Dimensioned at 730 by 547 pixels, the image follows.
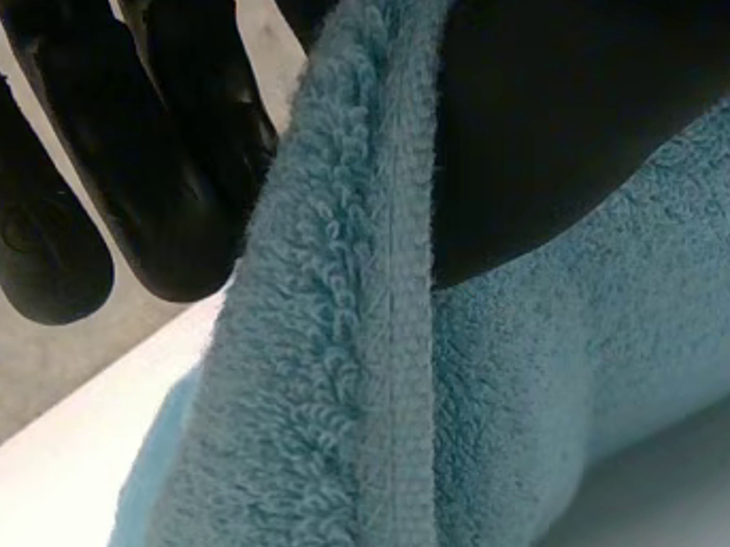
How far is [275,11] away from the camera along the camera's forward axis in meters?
0.69

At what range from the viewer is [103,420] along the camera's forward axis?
56.9 centimetres

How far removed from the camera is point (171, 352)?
0.62 metres

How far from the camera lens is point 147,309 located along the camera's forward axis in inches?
26.43
